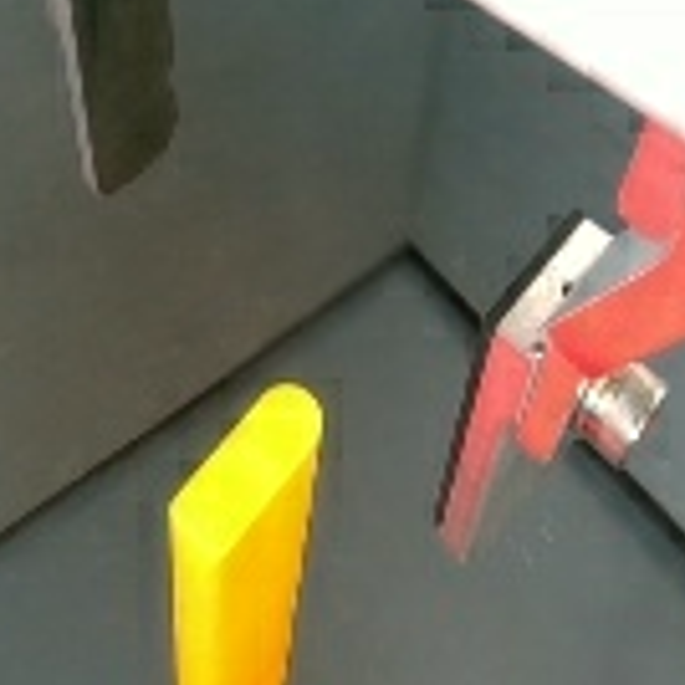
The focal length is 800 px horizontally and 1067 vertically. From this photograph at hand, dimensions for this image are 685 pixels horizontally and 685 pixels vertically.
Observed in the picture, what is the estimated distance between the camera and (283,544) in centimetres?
18.7

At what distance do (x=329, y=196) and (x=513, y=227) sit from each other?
90 millimetres

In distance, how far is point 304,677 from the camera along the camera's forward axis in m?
0.305

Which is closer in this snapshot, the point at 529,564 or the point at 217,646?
the point at 217,646

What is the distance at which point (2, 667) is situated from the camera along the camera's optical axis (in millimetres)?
288

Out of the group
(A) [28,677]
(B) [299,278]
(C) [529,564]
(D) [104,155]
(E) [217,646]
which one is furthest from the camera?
(B) [299,278]

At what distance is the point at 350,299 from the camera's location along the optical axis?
416mm

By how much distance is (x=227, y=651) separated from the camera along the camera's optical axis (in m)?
0.185

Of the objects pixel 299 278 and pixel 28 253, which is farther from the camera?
pixel 299 278

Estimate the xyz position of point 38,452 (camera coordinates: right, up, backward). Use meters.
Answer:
(-0.126, -0.034, -0.318)

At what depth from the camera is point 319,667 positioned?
30.8 cm

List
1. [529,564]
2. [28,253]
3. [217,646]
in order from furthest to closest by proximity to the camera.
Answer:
[529,564] → [28,253] → [217,646]

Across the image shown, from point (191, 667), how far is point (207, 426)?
0.177m

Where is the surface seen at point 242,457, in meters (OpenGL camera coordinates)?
(-0.022, -0.019, -0.170)

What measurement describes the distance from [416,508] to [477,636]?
50 millimetres

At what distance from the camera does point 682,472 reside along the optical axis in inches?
14.14

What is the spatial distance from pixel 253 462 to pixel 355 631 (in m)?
0.165

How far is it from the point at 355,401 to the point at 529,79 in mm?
148

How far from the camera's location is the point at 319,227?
397mm

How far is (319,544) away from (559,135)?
189 mm

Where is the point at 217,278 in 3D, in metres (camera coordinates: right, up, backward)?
(-0.058, 0.022, -0.365)

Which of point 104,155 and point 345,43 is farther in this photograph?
point 345,43

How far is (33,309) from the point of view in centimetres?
31.6
